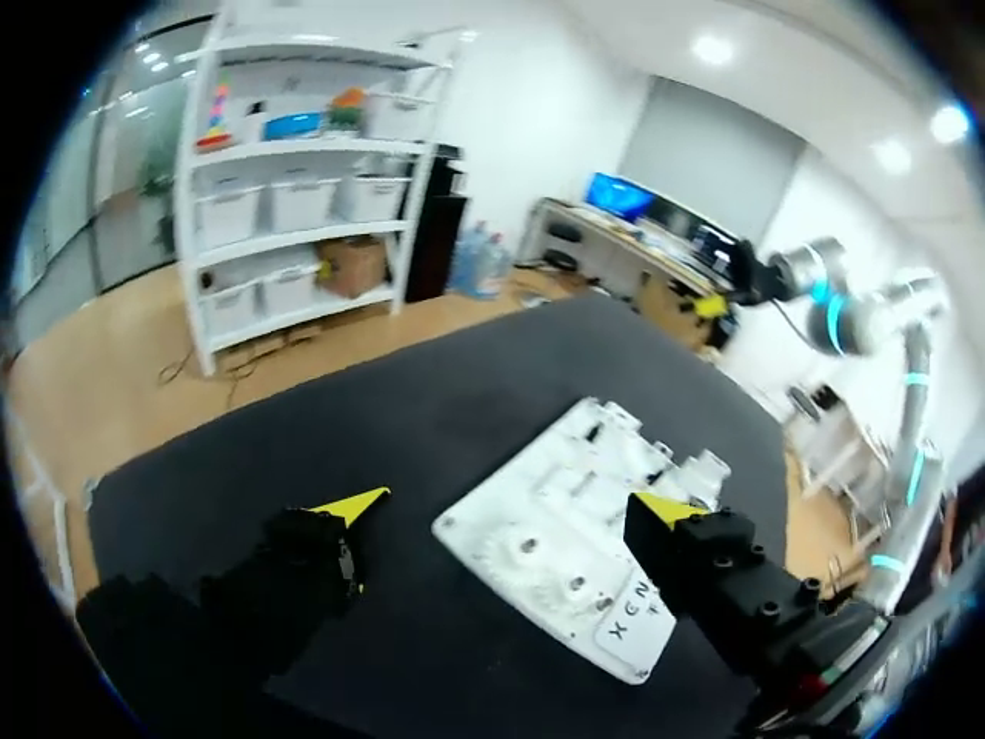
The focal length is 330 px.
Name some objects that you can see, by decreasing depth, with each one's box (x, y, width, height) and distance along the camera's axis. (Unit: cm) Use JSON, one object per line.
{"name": "computer monitor", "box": [585, 172, 71, 51], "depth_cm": 255.4}
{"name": "wooden desk", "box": [519, 199, 212, 97], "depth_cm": 250.3}
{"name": "plastic water bottle", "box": [446, 220, 42, 73], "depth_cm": 201.0}
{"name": "plastic water bottle", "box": [468, 234, 45, 66], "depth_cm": 195.8}
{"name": "white storage shelf", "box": [209, 283, 185, 70], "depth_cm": 140.1}
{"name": "cardboard box", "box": [316, 237, 70, 62], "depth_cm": 137.6}
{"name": "white storage bin", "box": [263, 265, 56, 51], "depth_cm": 121.5}
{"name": "white storage bin", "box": [337, 177, 74, 46], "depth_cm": 116.3}
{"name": "white storage bin", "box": [365, 92, 67, 50], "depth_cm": 98.3}
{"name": "white storage bin", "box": [271, 172, 69, 60], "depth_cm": 98.0}
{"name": "white storage shelf", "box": [195, 220, 214, 49], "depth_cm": 94.1}
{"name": "white plastic panel", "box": [432, 399, 244, 285], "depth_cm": 28.2}

